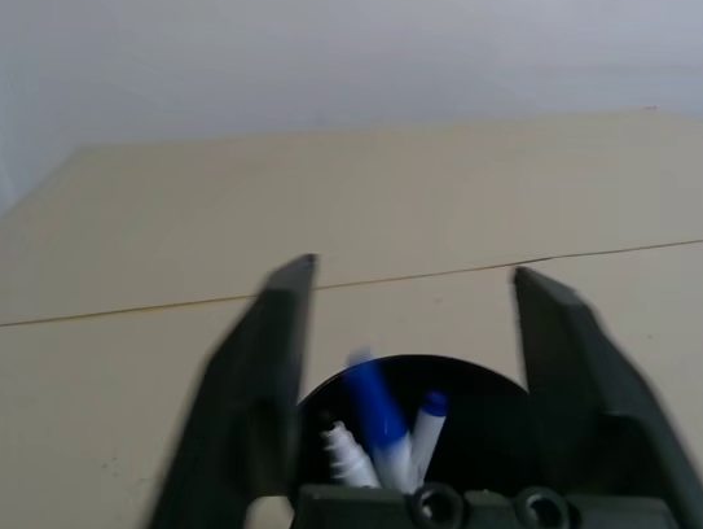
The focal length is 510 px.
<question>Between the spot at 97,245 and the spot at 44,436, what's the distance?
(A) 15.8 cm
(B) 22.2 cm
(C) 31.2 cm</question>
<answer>C</answer>
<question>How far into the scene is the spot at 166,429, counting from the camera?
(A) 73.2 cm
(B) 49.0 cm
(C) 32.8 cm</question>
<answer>C</answer>
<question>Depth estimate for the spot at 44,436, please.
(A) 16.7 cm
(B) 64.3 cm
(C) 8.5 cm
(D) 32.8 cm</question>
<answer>D</answer>
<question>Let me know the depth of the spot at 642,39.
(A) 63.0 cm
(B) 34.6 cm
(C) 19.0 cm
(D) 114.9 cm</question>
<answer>D</answer>
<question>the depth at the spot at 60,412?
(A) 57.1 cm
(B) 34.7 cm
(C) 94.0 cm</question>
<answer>B</answer>
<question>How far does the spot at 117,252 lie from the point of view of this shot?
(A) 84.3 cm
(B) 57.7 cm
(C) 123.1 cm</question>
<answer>B</answer>
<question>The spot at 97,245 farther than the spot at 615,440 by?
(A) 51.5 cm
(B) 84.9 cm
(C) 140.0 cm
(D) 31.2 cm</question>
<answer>A</answer>
